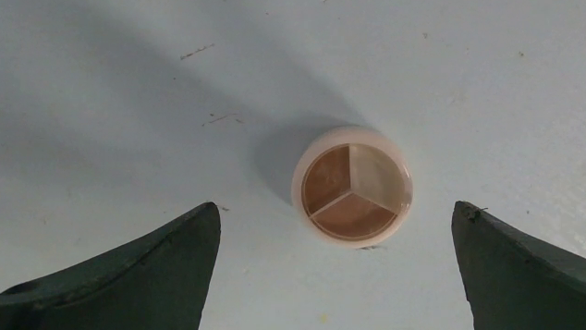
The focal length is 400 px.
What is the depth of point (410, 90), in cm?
16.6
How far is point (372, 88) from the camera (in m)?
0.166
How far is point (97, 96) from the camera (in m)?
0.165
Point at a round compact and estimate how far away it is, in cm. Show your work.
Location: (352, 187)
Edge pixels: (304, 154), (402, 219)
Size in the image = sqrt((402 - 304)^2 + (219 - 154)^2) = 118 px
True size ≈ 4.8 cm
Distance from the camera = focal length * true size / size in the image = 400 * 4.8 / 118 = 16.3 cm
